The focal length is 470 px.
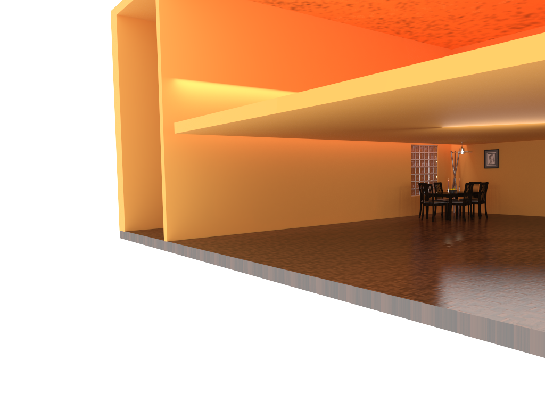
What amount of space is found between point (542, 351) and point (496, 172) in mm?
9306

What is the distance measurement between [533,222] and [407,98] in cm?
661

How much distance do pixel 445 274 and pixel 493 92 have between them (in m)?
1.82

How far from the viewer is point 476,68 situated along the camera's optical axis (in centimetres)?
329

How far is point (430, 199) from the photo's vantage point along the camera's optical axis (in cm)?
1005

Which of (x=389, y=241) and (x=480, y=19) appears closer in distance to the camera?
(x=389, y=241)

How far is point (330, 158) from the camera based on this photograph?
9.80m

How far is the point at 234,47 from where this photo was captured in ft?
27.4

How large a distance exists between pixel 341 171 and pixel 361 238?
277 cm

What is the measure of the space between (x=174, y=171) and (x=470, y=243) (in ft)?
15.4

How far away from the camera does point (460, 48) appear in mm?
11983

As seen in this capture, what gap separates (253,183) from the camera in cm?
868

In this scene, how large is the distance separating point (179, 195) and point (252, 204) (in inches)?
58.1

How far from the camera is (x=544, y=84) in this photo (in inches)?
148

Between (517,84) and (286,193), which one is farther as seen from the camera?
(286,193)

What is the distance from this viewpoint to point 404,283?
442cm

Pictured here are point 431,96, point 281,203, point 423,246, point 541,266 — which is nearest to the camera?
point 431,96

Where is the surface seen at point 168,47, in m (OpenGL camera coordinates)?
(-1.67, 2.54, -7.62)

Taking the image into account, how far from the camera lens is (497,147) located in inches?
447

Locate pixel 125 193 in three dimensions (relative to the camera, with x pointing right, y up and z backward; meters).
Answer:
(-2.91, 0.22, -9.32)

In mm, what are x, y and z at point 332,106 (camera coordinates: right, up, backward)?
(608, 983, -4752)

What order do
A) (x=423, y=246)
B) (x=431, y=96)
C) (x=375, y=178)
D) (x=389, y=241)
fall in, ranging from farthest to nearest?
1. (x=375, y=178)
2. (x=389, y=241)
3. (x=423, y=246)
4. (x=431, y=96)

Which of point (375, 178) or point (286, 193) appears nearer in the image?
point (286, 193)
